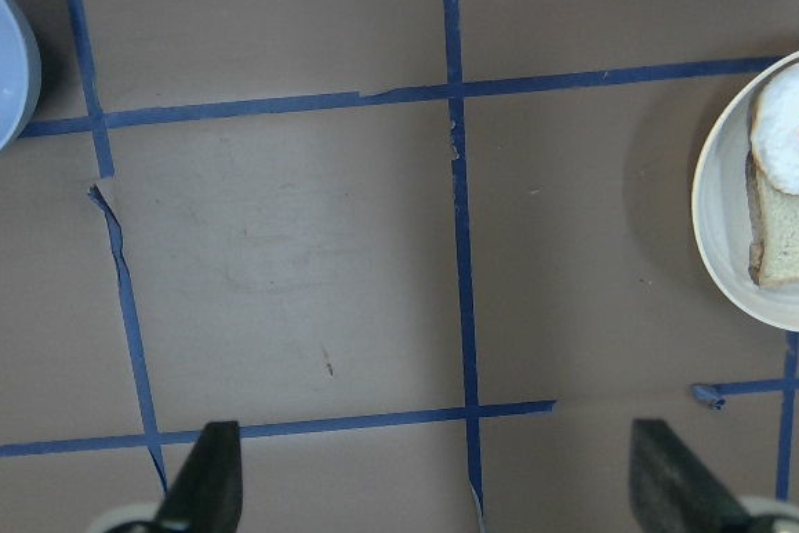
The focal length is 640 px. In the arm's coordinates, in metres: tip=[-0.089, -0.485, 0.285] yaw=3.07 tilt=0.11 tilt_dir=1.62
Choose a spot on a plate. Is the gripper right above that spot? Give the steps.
Plate: at (722, 221)
Spot straight below the gripper: (392, 201)
Gap right in the picture ≈ 0.226 m
Gap up in the picture ≈ -0.015 m
Picture right, in the arm's axes = (cos(yaw), sin(yaw)) = (cos(3.07), sin(3.07)) = (-0.997, 0.072)
Picture up, in the arm's axes = (-sin(yaw), cos(yaw)) = (-0.072, -0.997)
Move = gap right × picture right + gap up × picture up = 0.226 × (-0.997, 0.072) + (-0.015) × (-0.072, -0.997) = (-0.224, 0.031) m
Goal = tip + move = (-0.089, -0.485) + (-0.224, 0.031) = (-0.313, -0.454) m
Distance to move = √((-0.224)² + 0.031²) = 0.226 m
Lined up (within 0.02 m)? 0.226 ≥ 0.02, so no
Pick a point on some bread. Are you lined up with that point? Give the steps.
Bread: at (783, 218)
Spot straight below the gripper: (392, 201)
Gap right in the picture ≈ 0.263 m
Gap up in the picture ≈ -0.012 m
Picture right, in the arm's axes = (cos(yaw), sin(yaw)) = (cos(3.07), sin(3.07)) = (-0.997, 0.072)
Picture up, in the arm's axes = (-sin(yaw), cos(yaw)) = (-0.072, -0.997)
Move = gap right × picture right + gap up × picture up = 0.263 × (-0.997, 0.072) + (-0.012) × (-0.072, -0.997) = (-0.261, 0.031) m
Goal = tip + move = (-0.089, -0.485) + (-0.261, 0.031) = (-0.350, -0.454) m
Distance to move = √((-0.261)² + 0.031²) = 0.263 m
Lined up (within 0.02 m)? 0.263 ≥ 0.02, so no
